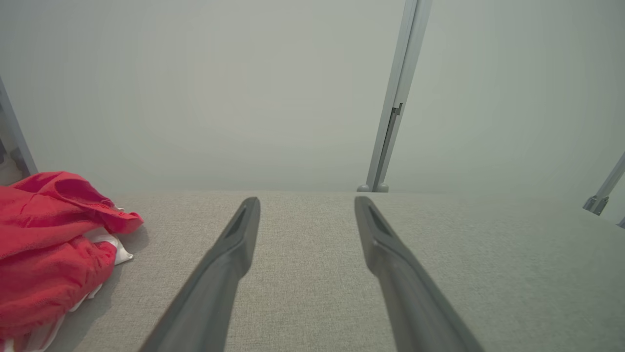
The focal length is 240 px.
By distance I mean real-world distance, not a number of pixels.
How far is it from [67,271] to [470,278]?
1.284ft

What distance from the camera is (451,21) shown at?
1.970 feet

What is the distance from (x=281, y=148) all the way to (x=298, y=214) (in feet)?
1.189

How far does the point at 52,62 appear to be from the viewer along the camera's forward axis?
514 mm

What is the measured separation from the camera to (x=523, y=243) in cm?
35.7

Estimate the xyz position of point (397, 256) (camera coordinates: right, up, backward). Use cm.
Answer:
(2.6, -2.2, -7.3)

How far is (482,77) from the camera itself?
26.65 inches

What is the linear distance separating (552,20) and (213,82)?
0.930 metres

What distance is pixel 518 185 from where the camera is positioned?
2.889ft

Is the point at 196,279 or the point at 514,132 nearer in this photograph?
the point at 196,279

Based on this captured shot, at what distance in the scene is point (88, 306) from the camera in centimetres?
21.2

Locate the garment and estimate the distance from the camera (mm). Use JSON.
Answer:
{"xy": [48, 253], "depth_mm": 163}

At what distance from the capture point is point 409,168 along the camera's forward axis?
0.799m

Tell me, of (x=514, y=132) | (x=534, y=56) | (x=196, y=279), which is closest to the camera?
(x=196, y=279)

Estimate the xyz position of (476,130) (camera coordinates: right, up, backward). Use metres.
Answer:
(0.520, 0.177, -0.756)

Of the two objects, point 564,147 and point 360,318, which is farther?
point 564,147

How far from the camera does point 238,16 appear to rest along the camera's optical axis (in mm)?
533

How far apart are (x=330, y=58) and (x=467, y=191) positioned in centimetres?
66.9
